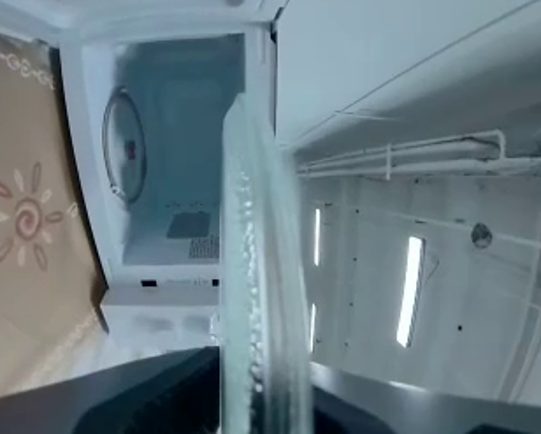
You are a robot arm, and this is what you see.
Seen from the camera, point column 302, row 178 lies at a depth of 5951 millimeters.
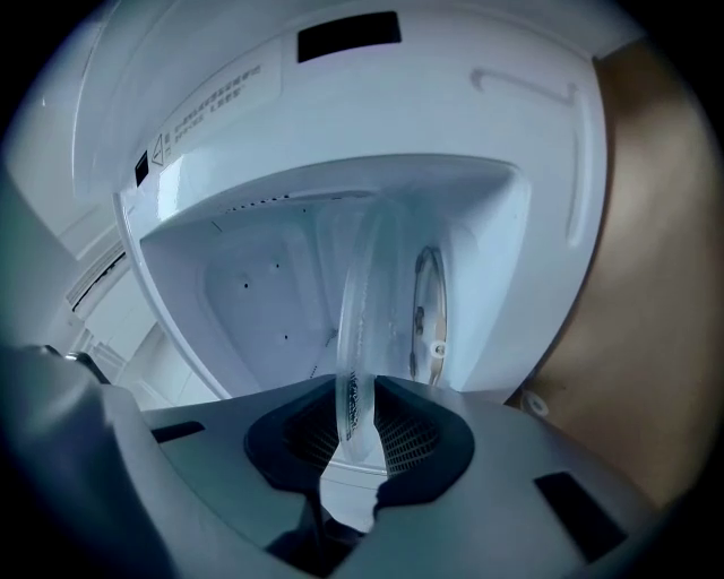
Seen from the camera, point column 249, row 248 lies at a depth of 166 millimeters.
